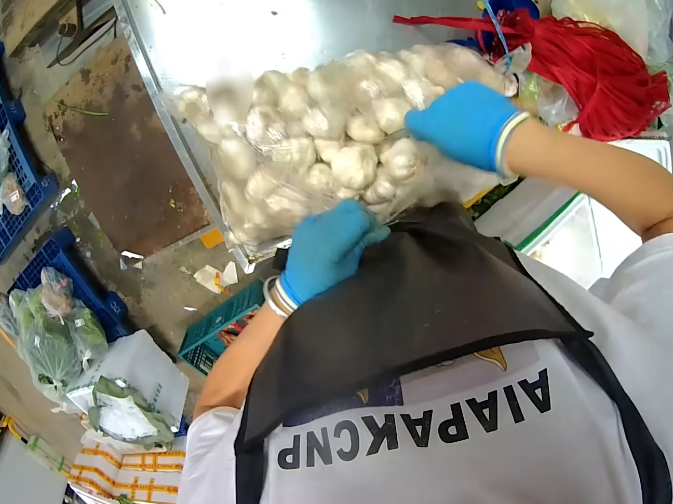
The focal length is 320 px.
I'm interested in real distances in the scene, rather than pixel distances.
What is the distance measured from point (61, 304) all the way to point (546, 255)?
2.185 metres

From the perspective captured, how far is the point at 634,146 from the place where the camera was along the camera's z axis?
499mm

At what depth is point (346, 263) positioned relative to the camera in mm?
305

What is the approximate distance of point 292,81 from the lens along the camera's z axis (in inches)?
14.86

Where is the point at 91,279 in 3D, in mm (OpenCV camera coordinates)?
(-1385, 157, 1410)

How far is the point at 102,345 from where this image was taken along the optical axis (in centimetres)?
134.6

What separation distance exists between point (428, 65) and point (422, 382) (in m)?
0.399

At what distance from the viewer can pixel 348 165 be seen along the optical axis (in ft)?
1.228

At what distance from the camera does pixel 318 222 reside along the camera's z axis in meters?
0.310

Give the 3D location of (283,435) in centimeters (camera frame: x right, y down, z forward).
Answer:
(-3.5, 12.1, 18.3)

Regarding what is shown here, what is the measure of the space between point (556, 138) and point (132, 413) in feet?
5.823

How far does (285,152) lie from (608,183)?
1.200ft

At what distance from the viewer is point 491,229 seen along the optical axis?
76.8 centimetres

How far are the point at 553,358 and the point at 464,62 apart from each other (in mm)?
400

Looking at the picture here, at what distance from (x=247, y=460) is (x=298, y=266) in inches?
7.57

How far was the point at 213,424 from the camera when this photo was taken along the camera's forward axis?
26.0cm

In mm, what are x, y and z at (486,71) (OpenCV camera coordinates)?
(211, -255, 363)

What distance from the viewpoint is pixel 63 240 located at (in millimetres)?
1362
